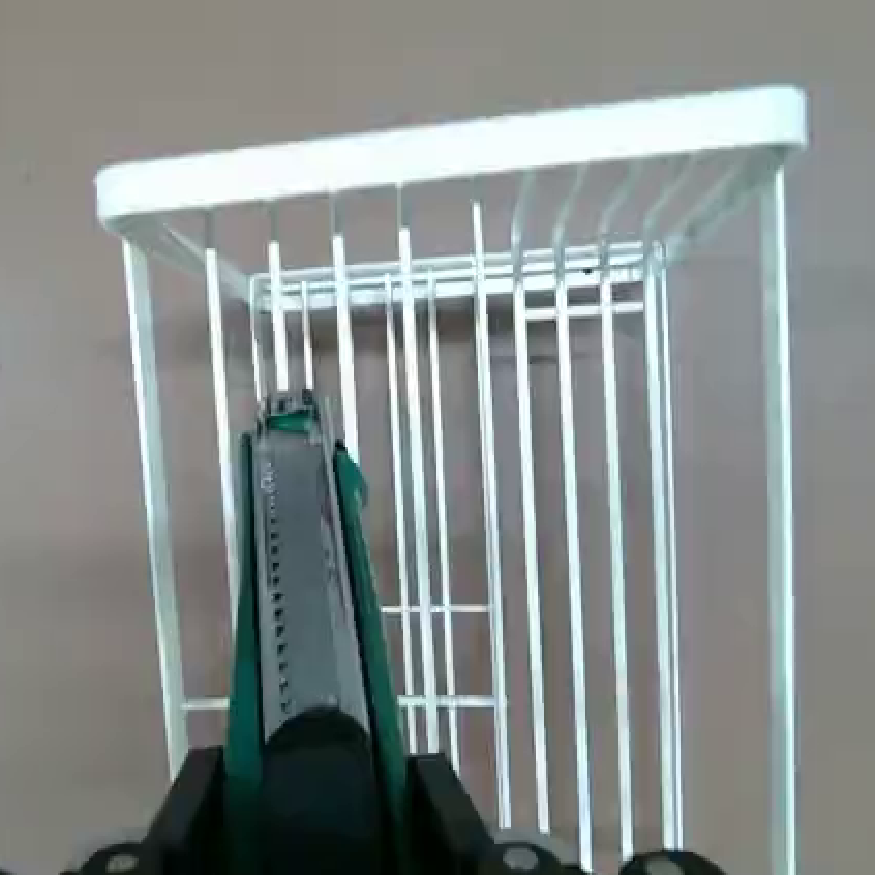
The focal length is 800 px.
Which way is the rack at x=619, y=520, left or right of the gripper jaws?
Right.
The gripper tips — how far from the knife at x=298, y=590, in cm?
Around 3.8 cm.
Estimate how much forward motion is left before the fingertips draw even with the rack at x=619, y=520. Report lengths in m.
Around 0.215 m.
